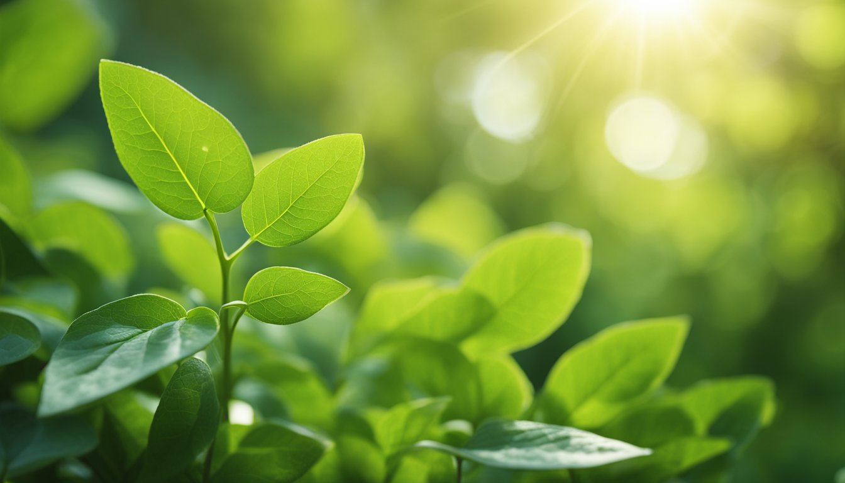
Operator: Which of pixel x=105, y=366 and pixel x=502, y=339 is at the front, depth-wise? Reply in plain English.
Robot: Of pixel x=105, y=366 and pixel x=502, y=339, the camera is closer to pixel x=105, y=366.
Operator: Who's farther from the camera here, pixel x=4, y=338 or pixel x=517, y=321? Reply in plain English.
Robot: Of pixel x=4, y=338 and pixel x=517, y=321, the one with the larger depth is pixel x=517, y=321.
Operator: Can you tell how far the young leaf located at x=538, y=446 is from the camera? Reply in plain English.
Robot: The range from the camera to the young leaf located at x=538, y=446 is 206 millimeters.
